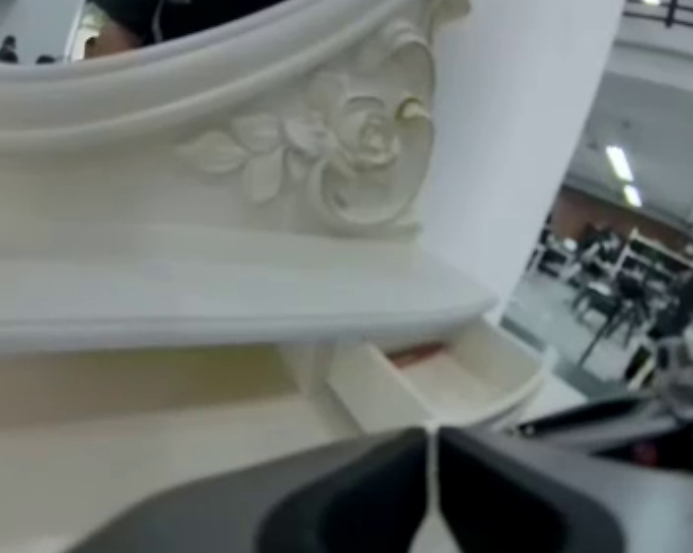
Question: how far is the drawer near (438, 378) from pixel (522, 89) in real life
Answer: 43 cm

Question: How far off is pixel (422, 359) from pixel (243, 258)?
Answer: 17 cm

